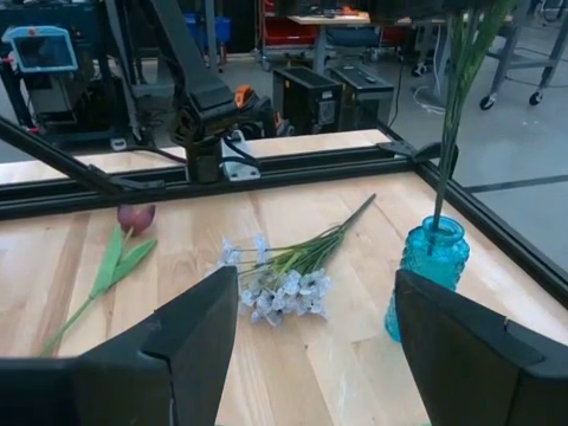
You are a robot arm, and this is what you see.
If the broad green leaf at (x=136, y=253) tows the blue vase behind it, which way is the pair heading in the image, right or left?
Left.
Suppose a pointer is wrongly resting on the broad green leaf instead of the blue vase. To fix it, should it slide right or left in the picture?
Right.
